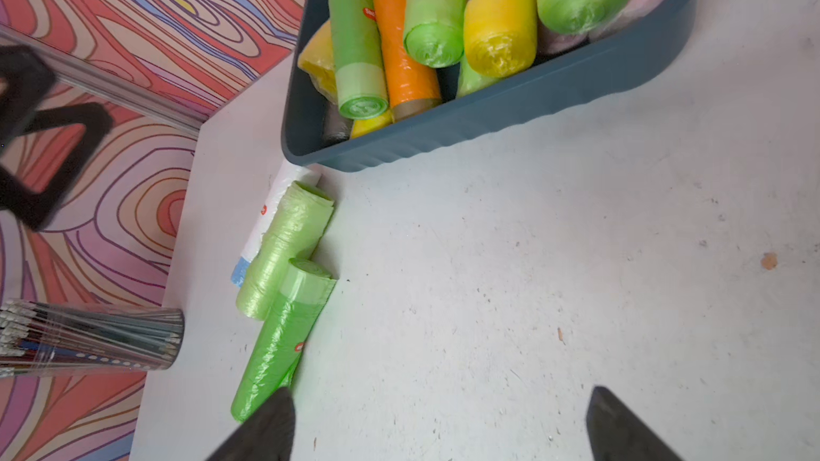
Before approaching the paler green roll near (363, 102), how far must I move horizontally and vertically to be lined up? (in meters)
0.067 m left / 0.024 m up
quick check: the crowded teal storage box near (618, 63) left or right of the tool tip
right
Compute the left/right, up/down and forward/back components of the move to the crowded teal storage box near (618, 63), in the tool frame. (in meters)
0.095 m right / 0.065 m up / 0.143 m forward
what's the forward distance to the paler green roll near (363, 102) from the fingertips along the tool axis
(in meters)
0.241 m
